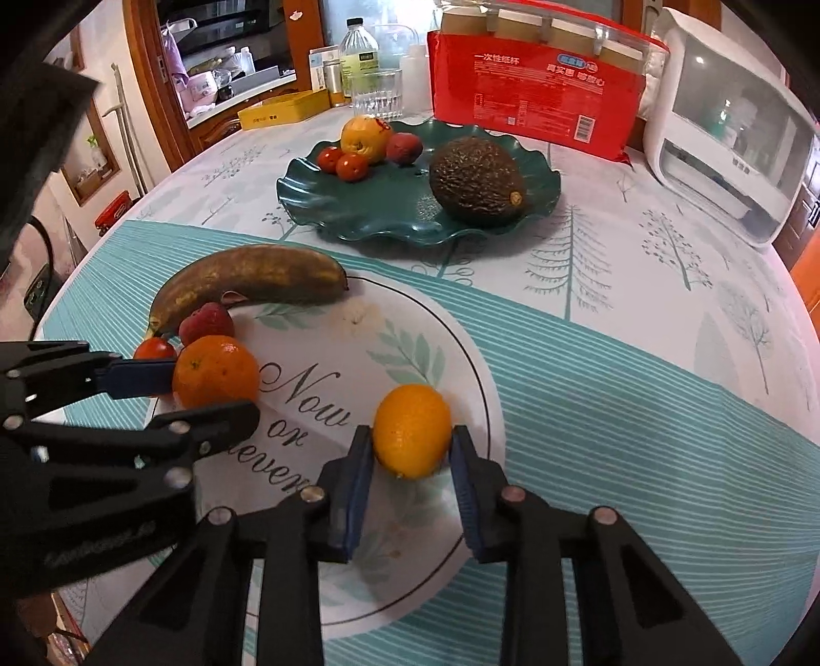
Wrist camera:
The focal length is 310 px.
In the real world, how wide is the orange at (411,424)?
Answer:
2.9 centimeters
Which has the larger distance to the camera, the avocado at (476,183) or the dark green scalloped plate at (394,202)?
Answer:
the dark green scalloped plate
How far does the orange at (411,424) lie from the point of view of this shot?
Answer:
10.8 centimeters
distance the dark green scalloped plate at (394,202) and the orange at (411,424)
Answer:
18.4 centimeters
